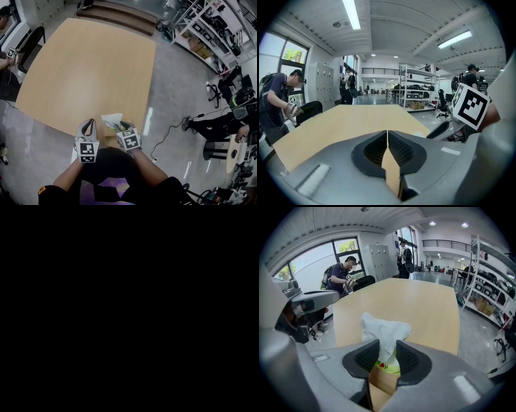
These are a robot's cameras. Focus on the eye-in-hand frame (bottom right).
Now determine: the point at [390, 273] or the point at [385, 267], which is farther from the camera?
the point at [390, 273]

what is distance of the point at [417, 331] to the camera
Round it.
0.20 m

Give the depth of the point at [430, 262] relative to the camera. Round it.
4.61 m

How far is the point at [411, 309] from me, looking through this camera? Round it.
0.29 m

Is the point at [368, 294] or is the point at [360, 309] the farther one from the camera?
the point at [368, 294]

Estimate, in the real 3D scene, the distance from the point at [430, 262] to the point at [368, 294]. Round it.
7.78 m

